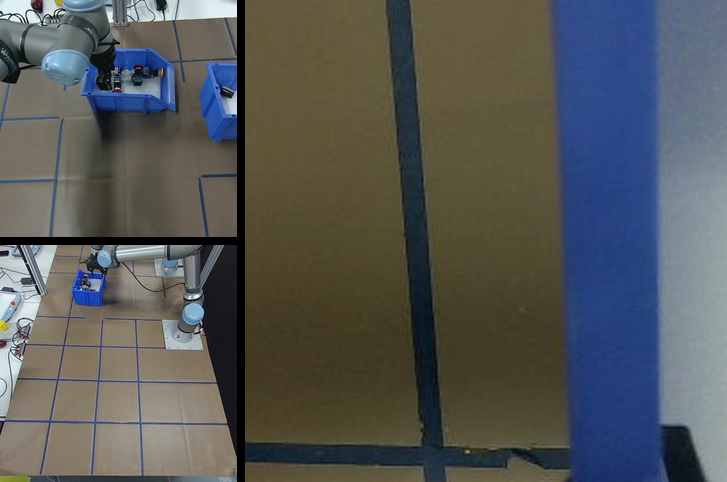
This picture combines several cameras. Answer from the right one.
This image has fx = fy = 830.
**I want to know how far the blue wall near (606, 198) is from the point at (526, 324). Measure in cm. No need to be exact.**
Somewhere around 28 cm.

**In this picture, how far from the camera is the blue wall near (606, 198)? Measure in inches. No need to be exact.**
4 in or so.

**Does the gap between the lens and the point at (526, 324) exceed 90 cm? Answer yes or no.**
no

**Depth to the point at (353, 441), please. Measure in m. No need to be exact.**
The point at (353, 441) sits about 0.40 m away.

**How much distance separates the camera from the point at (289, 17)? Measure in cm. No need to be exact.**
Close to 36 cm.

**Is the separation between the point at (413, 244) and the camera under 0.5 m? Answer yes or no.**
yes

